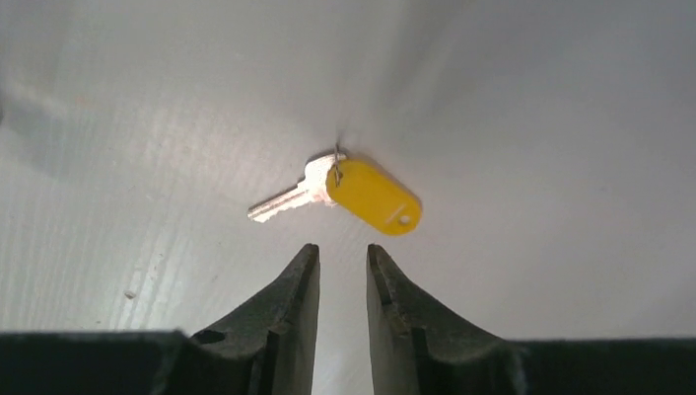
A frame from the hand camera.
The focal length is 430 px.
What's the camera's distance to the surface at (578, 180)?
19.1 cm.

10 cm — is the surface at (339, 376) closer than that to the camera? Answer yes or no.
No.

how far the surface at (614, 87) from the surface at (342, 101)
11.0 cm.

